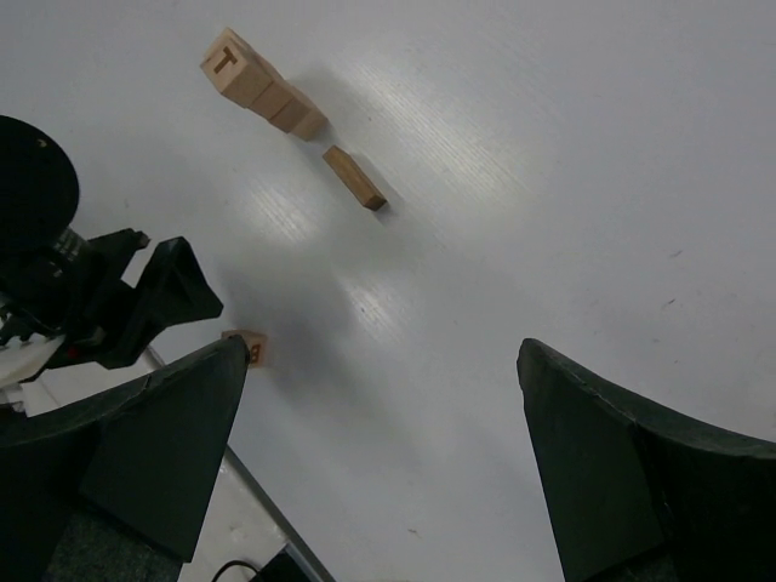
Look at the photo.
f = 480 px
Keeping the gripper still, would the flat block at (354, 178) need to go left to be in line with it? Write 1 for yes and 0 for no.
0
Should the tower be moved right or left so that it lands in the horizontal middle of the photo?
right
in the picture, is the tower down or up relative to the flat block at (354, 178)?
up
